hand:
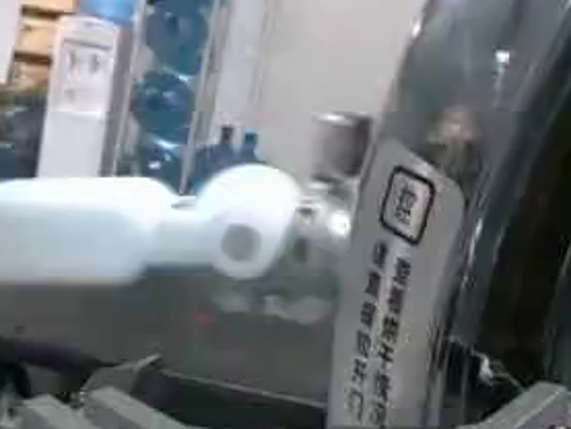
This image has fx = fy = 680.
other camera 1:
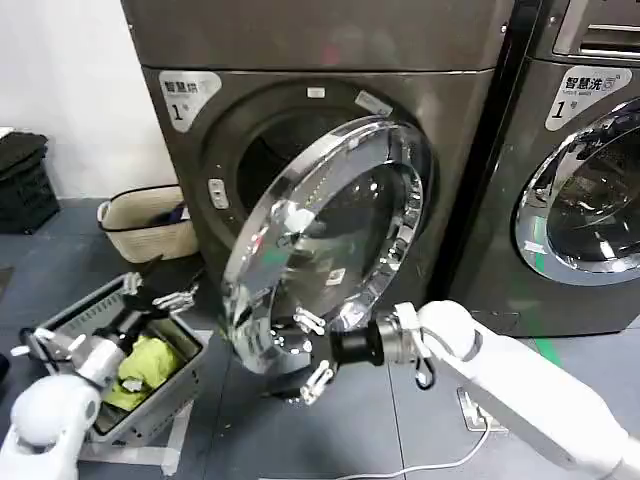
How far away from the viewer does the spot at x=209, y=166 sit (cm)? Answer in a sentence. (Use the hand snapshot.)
The distance between the lens and the spot at x=209, y=166 is 293 cm.
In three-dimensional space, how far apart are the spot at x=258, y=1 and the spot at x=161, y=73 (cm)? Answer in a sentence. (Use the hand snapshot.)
The 3D distance between the spot at x=258, y=1 and the spot at x=161, y=73 comes to 59 cm.
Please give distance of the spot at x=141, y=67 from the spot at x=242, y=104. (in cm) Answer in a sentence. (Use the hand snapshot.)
The real-world distance between the spot at x=141, y=67 and the spot at x=242, y=104 is approximately 50 cm.
